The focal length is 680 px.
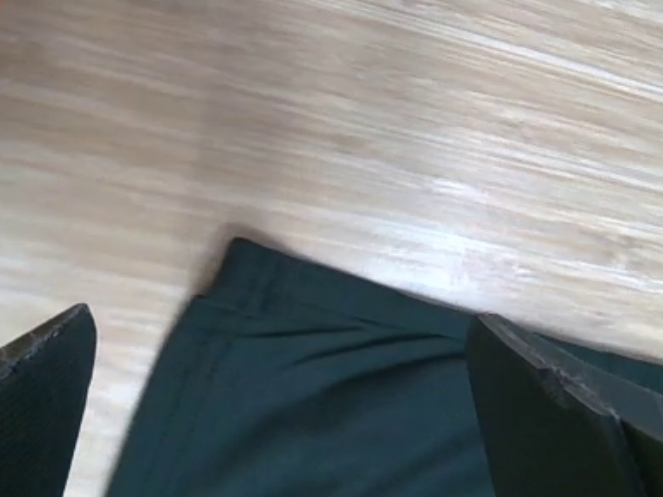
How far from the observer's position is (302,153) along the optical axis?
0.669 feet

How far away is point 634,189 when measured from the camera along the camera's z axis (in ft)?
0.75

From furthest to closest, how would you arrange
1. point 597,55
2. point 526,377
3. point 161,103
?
point 597,55 > point 161,103 > point 526,377

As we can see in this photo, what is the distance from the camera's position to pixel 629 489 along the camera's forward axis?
0.08 metres

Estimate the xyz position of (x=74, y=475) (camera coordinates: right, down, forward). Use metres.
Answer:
(-0.084, 0.074, 0.217)

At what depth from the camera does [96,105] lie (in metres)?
0.19

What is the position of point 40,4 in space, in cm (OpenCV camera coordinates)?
(-8.0, -6.7, 17.9)

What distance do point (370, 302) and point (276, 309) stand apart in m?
0.03

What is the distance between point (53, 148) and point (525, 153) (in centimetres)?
14.5

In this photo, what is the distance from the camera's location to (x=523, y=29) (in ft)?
0.68

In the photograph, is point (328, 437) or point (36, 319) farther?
point (328, 437)

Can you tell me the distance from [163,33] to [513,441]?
0.461 feet

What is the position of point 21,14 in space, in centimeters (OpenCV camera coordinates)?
(-8.5, -6.4, 17.9)

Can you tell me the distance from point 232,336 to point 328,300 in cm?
3.3

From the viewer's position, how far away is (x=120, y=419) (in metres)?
0.21

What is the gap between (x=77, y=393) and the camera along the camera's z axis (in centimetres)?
13.5

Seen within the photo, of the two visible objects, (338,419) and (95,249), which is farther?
(338,419)

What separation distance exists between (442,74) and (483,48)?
15mm

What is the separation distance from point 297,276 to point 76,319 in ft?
0.29

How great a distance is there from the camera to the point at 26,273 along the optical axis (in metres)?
0.20

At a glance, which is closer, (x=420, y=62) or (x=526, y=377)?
(x=526, y=377)

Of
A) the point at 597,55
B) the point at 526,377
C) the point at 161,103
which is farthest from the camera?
the point at 597,55

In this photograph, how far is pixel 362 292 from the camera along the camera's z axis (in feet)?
0.72
